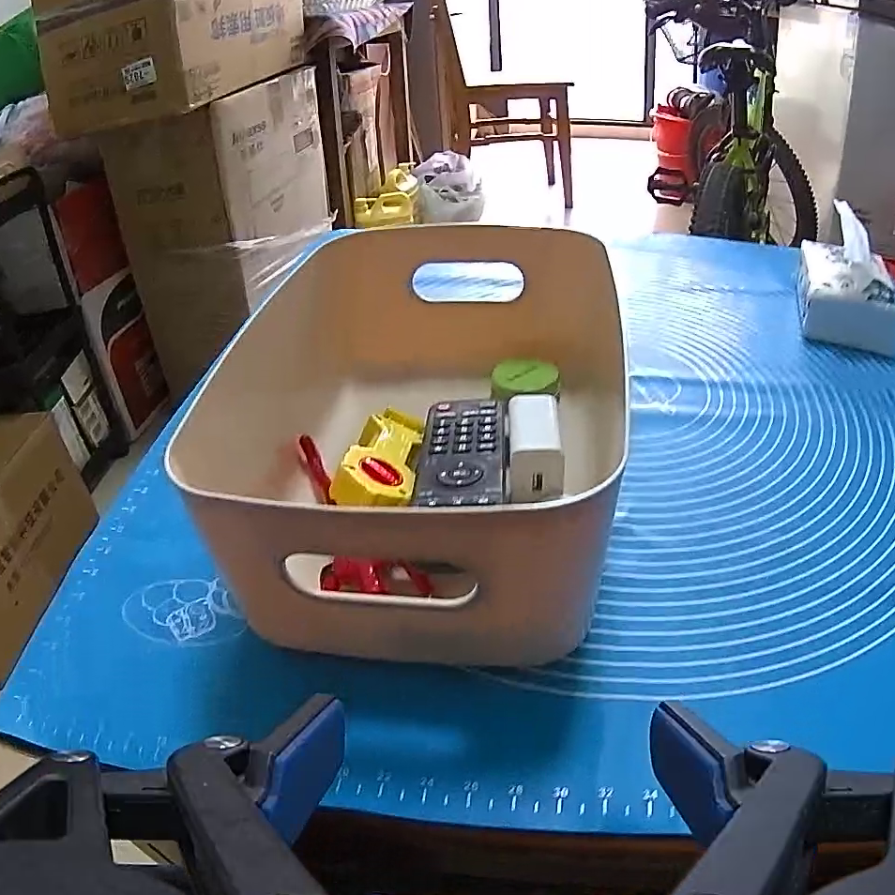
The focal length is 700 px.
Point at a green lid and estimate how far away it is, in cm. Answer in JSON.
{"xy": [518, 377], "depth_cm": 48.6}
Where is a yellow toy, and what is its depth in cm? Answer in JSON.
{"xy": [377, 470], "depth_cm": 37.6}
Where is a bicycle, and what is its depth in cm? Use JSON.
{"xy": [732, 8], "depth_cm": 113.8}
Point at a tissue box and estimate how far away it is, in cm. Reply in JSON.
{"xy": [841, 313], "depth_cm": 54.0}
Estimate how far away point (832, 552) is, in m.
0.388
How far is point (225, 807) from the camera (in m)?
0.077
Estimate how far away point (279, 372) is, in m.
0.399
